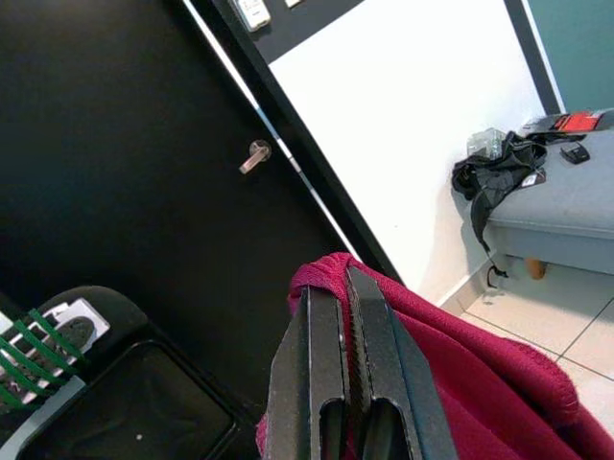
Please give distance of pixel 567,146 from pixel 147,408. Measure in cm. Leave out the unit.
Answer: 131.3
Please determine how far apart pixel 329,231 and pixel 507,17 are. Measure in cm. Leave out the unit.
Answer: 86.0
What's the camera's distance to pixel 567,146, in cm? Leave out the unit.
Answer: 107.8
What distance is pixel 94,324 from the camera at, in cm? Leave out the unit.
Answer: 90.1
Does pixel 507,17 lie beyond 91 cm of the camera? Yes or no?
Answer: Yes
Can you estimate how far pixel 94,324 is from pixel 439,325, in cm? Leave out the unit.
Answer: 97.3
how much farther is pixel 329,231 compared to pixel 439,325
Measure in cm. Leave out the unit.
Answer: 117.1
